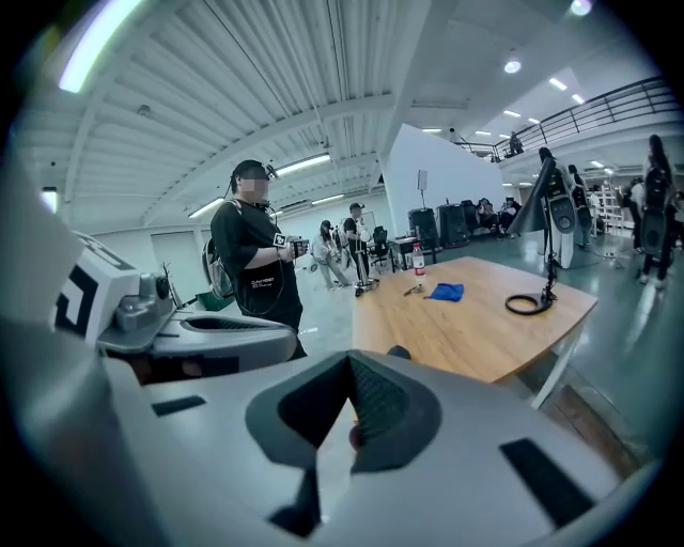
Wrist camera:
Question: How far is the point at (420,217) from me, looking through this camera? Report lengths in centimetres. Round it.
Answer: 333 centimetres

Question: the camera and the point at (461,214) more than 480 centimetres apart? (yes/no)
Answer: No

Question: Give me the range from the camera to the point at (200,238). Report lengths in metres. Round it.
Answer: 4.03 metres

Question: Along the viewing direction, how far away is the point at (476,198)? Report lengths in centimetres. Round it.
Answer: 358 centimetres

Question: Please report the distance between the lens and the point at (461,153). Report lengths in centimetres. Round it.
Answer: 339 centimetres

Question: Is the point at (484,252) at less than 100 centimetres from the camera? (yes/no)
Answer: No

